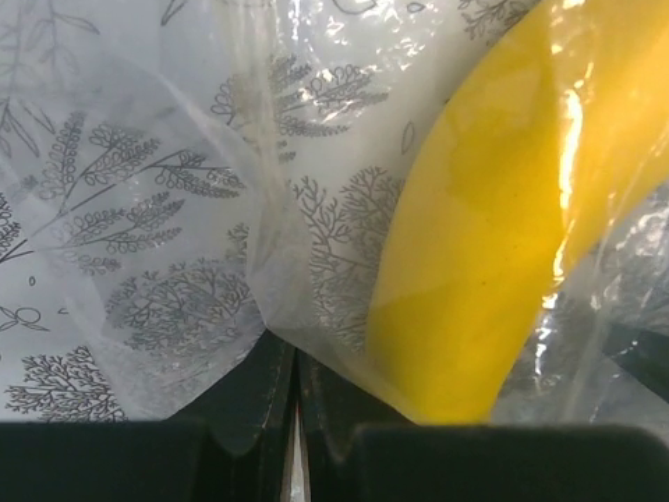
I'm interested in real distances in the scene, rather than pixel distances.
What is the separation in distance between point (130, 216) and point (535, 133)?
8.6 cm

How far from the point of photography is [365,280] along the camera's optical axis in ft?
0.469

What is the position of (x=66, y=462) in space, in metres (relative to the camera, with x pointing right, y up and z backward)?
(-0.015, -0.012, -0.030)

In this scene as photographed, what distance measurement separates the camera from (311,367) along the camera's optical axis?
0.102 metres

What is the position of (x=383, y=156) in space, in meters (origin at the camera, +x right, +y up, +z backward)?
(0.011, 0.020, -0.120)

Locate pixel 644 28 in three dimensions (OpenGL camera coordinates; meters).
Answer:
(0.055, 0.040, -0.101)

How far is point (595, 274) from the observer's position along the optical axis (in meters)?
0.157

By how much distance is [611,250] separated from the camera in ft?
0.501

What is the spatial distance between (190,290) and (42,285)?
35 millimetres

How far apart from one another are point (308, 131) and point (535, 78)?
0.044m

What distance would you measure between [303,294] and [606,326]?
0.098 metres

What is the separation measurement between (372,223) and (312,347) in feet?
0.113

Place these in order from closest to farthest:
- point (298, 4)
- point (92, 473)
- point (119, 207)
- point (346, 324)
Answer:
point (92, 473) → point (298, 4) → point (119, 207) → point (346, 324)

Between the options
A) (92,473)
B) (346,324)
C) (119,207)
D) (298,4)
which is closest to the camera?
(92,473)

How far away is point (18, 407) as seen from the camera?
0.510 feet

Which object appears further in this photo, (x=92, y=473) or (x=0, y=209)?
(x=0, y=209)

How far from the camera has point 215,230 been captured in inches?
4.96

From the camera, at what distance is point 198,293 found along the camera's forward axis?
138 millimetres

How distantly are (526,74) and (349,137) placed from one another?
0.117ft

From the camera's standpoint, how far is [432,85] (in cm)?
11.2

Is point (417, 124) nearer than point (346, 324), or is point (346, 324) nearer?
point (417, 124)

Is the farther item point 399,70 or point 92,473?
point 399,70

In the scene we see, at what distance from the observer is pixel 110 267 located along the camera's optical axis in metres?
0.128
